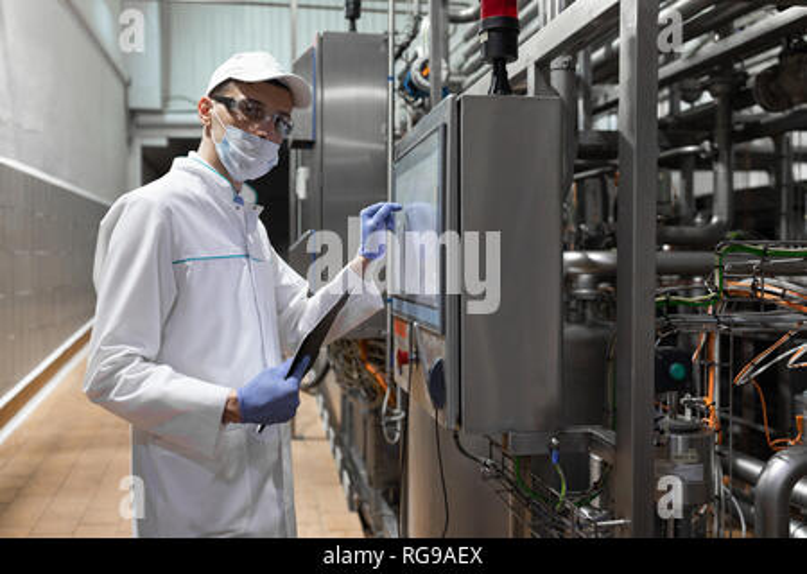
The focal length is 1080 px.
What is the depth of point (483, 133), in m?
1.95
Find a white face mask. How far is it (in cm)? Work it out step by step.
Position in the image: (244, 153)
Opposite edges: (214, 115), (271, 169)
Size in pixels = √((271 − 214)² + (169 − 115)²) = 79 px
Physical size ≈ 14.8 cm
Distance = focal length × physical size ÷ size in pixels = 1080 × 14.8 ÷ 79 = 202.3 cm
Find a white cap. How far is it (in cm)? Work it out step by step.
Position in the image: (260, 74)
Opposite edges: (221, 65), (309, 86)
Size in pixels = √((309 − 221)² + (86 − 65)²) = 90 px
Physical size ≈ 16.8 cm
Distance = focal length × physical size ÷ size in pixels = 1080 × 16.8 ÷ 90 = 201.6 cm
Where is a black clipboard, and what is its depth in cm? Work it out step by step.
Position in the image: (314, 339)
Opposite edges: (259, 431), (347, 293)
Size in pixels = √((347 − 259)² + (431 − 293)²) = 164 px
Physical size ≈ 30.2 cm
Distance = focal length × physical size ÷ size in pixels = 1080 × 30.2 ÷ 164 = 198.9 cm
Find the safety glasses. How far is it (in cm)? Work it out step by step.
Position in the image: (257, 113)
Opposite edges: (212, 95), (293, 128)
Size in pixels = √((293 − 212)² + (128 − 95)²) = 87 px
Physical size ≈ 16.3 cm
Distance = focal length × physical size ÷ size in pixels = 1080 × 16.3 ÷ 87 = 202.3 cm
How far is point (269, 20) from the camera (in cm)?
254.6
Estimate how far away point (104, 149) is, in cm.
248.9
